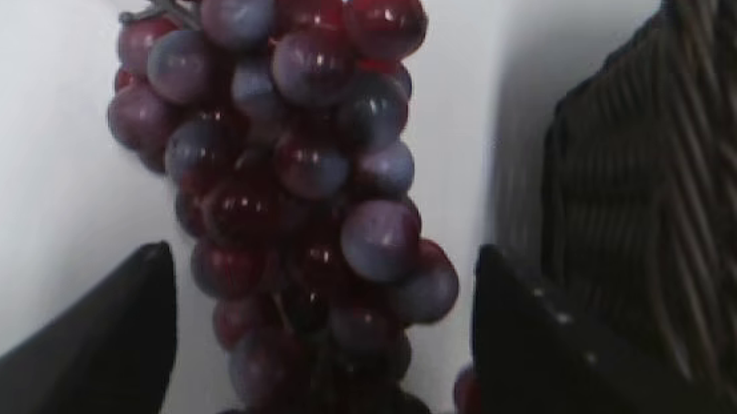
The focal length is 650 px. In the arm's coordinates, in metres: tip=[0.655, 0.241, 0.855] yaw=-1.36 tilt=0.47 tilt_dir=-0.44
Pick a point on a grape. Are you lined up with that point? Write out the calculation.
Grape: at (283, 177)
Going straight down, the gripper lands at: (274, 253)
Error right in the image ≈ 0.000 m
Error up in the image ≈ 0.019 m
Image right, in the arm's axes = (cos(yaw), sin(yaw)) = (cos(-1.36), sin(-1.36)) = (0.209, -0.978)
Image up, in the arm's axes = (-sin(yaw), cos(yaw)) = (0.978, 0.209)
Move = error right × image right + error up × image up = 0.000 × (0.209, -0.978) + 0.019 × (0.978, 0.209) = (0.019, 0.004) m
Target = tip + move = (0.655, 0.241) + (0.019, 0.004) = (0.674, 0.245) m
Distance to move = √(0.019² + 0.004²) = 0.019 m
Lined up (within 0.02 m)? 0.019 < 0.02, so yes
